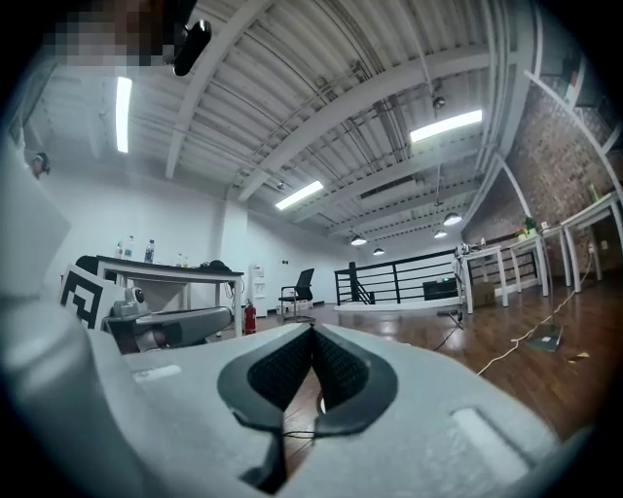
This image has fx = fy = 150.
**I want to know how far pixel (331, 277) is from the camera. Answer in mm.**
approx. 5591 millimetres

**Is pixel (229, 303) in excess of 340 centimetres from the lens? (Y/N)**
N

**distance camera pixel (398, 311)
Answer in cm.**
approx. 236.1 centimetres

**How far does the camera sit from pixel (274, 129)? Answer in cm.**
approx. 192.5 centimetres

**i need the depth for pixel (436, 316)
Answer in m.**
approx. 1.544 metres

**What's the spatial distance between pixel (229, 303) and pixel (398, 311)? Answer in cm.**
approx. 322.2 centimetres

